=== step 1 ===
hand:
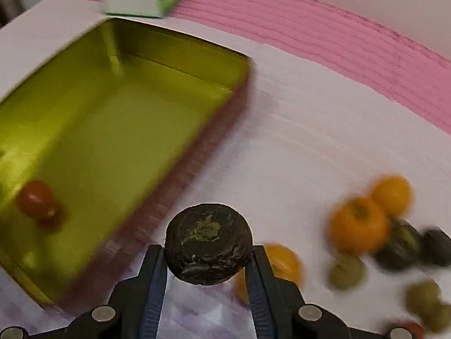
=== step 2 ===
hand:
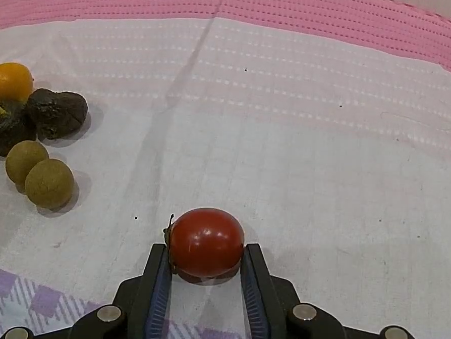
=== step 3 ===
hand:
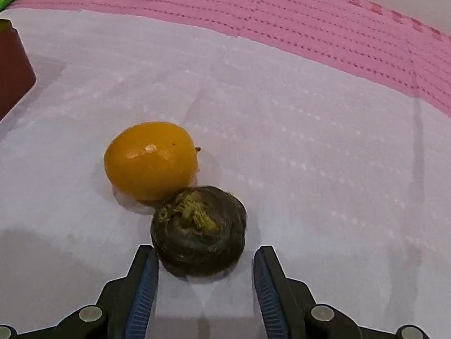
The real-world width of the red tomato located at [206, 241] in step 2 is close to 1 in.
